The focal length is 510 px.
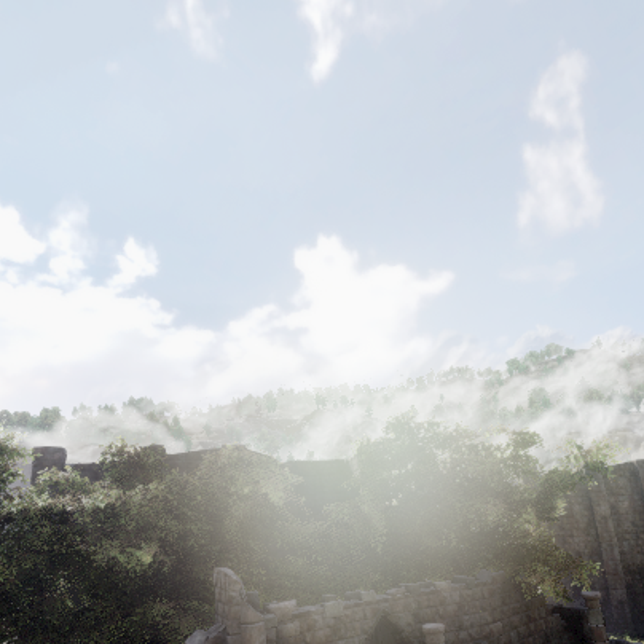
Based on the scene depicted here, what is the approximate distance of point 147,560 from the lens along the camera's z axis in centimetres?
1454

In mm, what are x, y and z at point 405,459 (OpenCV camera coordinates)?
(3533, 6008, 20490)

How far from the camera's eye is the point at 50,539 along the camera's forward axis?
50.3ft

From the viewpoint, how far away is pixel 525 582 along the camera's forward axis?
58.9 feet

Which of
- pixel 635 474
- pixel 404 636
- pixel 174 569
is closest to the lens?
pixel 404 636

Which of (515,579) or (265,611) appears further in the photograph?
(515,579)

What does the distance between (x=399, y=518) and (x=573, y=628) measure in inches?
318

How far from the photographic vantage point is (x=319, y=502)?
1489 inches

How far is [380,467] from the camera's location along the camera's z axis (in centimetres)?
2067

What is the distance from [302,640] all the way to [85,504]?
7689mm

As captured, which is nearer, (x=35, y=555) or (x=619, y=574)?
(x=35, y=555)

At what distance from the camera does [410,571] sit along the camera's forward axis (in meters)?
20.8

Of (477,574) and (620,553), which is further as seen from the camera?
(620,553)

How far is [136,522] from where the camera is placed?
54.8 ft

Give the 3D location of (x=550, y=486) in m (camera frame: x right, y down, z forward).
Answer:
(10.09, 7.51, 21.10)

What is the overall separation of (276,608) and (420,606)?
515cm

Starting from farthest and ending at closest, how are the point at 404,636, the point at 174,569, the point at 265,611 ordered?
the point at 174,569
the point at 404,636
the point at 265,611

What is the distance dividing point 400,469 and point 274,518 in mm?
4865

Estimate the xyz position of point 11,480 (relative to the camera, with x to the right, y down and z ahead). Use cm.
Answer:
(-1043, 564, 1749)

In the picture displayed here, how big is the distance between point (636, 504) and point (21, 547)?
133ft

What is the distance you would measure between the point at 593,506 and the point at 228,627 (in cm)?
3382

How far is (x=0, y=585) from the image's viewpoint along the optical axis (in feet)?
46.7

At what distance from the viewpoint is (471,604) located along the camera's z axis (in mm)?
16647
